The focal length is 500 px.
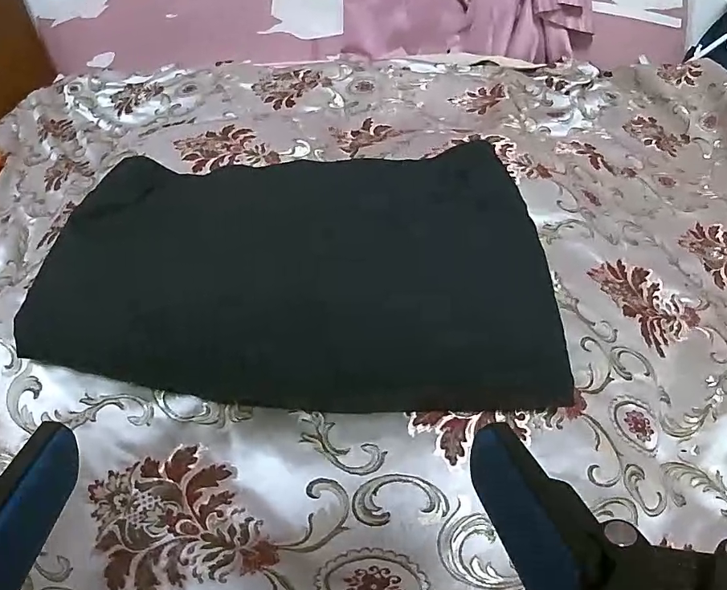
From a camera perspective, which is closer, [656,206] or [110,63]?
[656,206]

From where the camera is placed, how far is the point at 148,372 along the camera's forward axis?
45.9 cm

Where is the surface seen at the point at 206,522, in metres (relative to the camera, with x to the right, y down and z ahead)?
(-0.128, 0.199, 0.382)

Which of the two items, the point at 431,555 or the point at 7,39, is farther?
the point at 7,39

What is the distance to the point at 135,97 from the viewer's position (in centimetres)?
120.7

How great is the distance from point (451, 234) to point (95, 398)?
0.419 m

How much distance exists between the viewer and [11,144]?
1146 millimetres

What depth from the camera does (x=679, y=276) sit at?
651mm

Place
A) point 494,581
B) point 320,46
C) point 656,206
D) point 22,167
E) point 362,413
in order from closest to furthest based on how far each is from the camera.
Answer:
point 494,581 < point 362,413 < point 656,206 < point 22,167 < point 320,46

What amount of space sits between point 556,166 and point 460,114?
1.315 feet

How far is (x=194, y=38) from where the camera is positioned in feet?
4.473

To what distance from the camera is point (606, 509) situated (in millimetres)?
363

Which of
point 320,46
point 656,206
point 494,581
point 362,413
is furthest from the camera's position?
point 320,46

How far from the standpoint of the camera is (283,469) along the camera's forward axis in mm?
411

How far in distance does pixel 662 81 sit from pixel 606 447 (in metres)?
1.155

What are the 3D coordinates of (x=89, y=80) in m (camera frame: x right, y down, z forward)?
(-0.865, -0.711, 1.328)

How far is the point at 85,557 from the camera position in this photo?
1.198 feet

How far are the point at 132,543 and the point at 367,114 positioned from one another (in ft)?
3.268

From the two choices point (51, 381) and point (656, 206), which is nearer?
point (51, 381)

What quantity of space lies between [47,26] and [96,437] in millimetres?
1673

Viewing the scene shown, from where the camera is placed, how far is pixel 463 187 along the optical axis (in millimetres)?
594

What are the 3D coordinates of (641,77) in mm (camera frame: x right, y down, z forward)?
(816, -591, 1147)

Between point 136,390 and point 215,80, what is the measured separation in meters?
1.038
